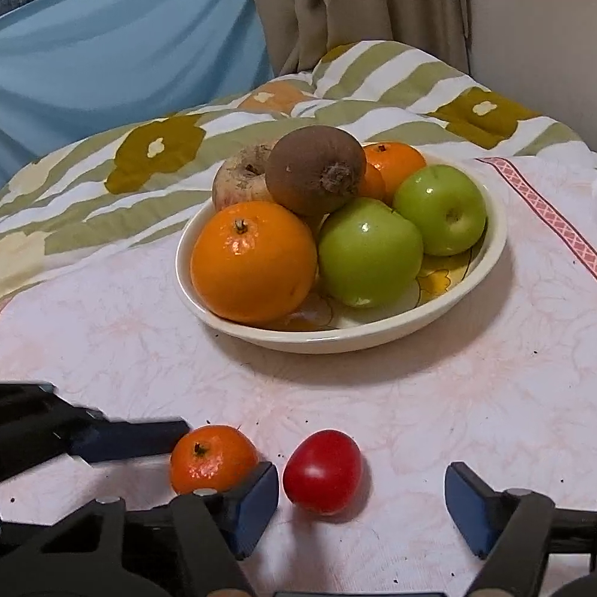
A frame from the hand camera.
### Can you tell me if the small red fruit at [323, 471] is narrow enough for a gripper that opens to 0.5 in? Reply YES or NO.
NO

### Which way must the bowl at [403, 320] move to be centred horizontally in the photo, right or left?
Left

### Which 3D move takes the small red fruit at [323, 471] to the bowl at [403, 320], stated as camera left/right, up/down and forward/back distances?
Right by 1.3 in; up by 2.4 in; forward by 1.0 in

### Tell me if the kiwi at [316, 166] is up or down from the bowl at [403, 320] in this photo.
Up

